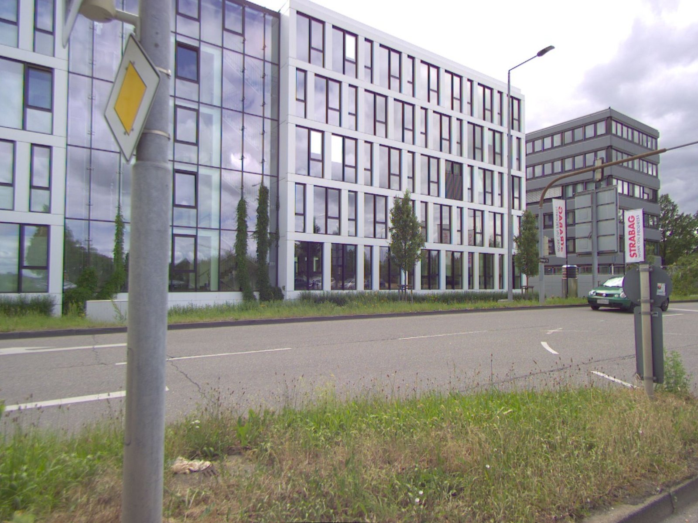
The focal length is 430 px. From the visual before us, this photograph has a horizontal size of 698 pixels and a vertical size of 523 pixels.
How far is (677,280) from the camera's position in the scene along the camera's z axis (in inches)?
1574

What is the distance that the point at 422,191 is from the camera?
3337cm

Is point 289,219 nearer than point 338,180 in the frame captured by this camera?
Yes

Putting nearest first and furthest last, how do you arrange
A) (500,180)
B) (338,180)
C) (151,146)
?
(151,146)
(338,180)
(500,180)

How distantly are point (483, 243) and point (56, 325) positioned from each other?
110 feet

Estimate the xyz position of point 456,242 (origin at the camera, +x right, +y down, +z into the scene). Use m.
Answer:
(8.77, -1.43, 35.33)

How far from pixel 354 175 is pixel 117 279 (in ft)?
52.7

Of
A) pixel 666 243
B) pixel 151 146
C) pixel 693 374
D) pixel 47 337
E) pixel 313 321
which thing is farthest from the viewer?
pixel 666 243

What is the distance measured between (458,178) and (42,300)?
29665 millimetres

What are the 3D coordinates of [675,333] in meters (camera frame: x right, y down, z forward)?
(8.24, 1.76, 11.20)

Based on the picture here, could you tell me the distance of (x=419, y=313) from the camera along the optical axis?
569 inches

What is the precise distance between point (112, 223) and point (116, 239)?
0.79 metres

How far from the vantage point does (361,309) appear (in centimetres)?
1401

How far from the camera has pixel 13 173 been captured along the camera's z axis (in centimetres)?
1838

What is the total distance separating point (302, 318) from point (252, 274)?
14935 millimetres

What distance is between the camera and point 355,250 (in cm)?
2940

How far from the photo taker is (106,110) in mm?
2002

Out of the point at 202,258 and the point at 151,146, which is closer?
the point at 151,146

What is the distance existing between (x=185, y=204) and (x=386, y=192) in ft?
45.7

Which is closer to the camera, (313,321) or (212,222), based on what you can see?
(313,321)

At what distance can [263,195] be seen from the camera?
26413mm

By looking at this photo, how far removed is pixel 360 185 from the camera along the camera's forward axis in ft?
97.3

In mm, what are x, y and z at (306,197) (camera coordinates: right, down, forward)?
(-2712, -3878, 27135)
